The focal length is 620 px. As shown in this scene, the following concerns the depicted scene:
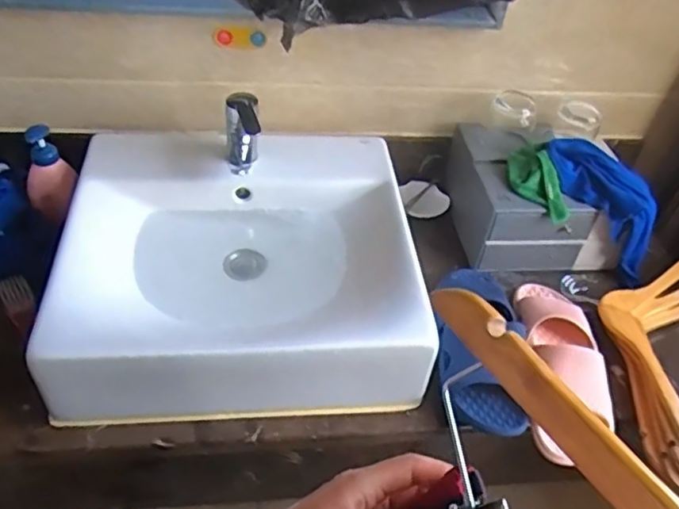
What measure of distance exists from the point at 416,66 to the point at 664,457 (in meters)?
0.66

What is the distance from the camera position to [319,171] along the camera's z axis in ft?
3.20

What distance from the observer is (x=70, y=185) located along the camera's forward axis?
0.91 m

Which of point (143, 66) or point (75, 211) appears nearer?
point (75, 211)

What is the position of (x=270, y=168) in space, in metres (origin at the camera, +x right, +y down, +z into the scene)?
(-0.106, -0.132, 0.952)

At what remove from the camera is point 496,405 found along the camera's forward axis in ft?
2.55

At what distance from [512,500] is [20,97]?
1.36 metres

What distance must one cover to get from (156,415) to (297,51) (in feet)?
1.81

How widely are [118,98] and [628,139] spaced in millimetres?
879

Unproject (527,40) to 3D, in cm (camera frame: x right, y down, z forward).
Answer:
(30.4, -34.6, 100.1)

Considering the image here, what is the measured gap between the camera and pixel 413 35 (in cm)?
93.8

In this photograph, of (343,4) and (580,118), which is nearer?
(343,4)

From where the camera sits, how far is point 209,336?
2.386ft

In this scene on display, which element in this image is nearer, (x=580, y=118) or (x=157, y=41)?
(x=157, y=41)

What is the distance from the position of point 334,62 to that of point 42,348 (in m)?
0.58

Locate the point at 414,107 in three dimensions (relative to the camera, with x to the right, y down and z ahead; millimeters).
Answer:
(129, -253, 1067)

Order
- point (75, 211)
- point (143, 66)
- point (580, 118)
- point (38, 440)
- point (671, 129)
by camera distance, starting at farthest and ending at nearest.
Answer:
point (671, 129), point (580, 118), point (143, 66), point (75, 211), point (38, 440)

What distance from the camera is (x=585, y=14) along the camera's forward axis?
3.196 ft

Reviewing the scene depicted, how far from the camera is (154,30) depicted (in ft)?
2.85

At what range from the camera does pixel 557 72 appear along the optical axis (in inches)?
42.13

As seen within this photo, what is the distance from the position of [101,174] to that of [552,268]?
714 millimetres

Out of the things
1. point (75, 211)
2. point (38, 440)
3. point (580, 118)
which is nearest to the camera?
point (38, 440)

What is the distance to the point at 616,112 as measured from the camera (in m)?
1.09
